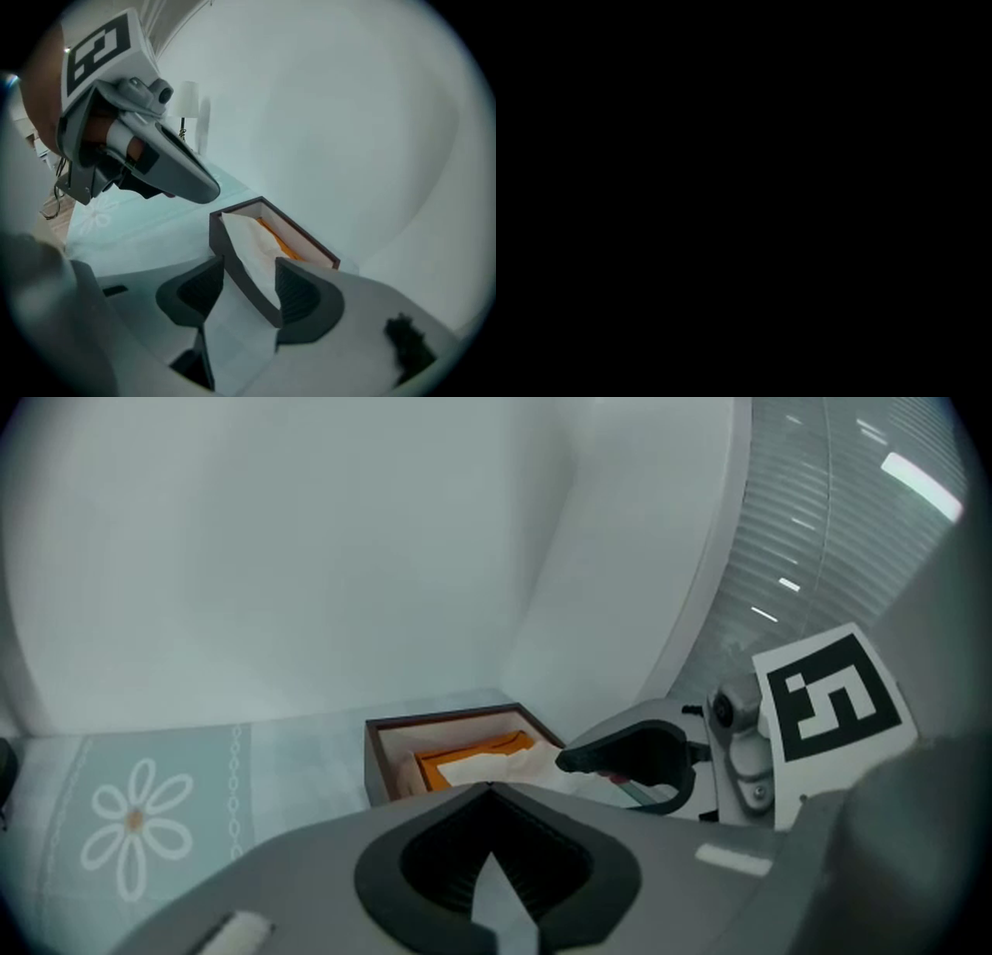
**Next, the distance between the spot at (343, 167) and the spot at (216, 262).
Options: 53.4 cm | 21.3 cm | 33.7 cm**
33.7 cm

**Next, the distance between the spot at (304, 245) and the spot at (152, 211).
Options: 61.2 cm | 101.9 cm | 36.7 cm | 169.8 cm**
36.7 cm

**Next, the distance between the spot at (297, 156) and the spot at (153, 178).
Options: 16.8 cm | 34.2 cm**
34.2 cm

**So which is further, the spot at (297, 156) or the spot at (216, 262)?
Options: the spot at (216, 262) | the spot at (297, 156)**
the spot at (297, 156)

**What's the camera depth reading for the spot at (304, 245)?
Options: 57.3 cm | 20.0 cm | 33.8 cm**
20.0 cm

**Nearer to camera: the spot at (153, 178), or the spot at (152, 211)?
Options: the spot at (152, 211) | the spot at (153, 178)**
the spot at (153, 178)

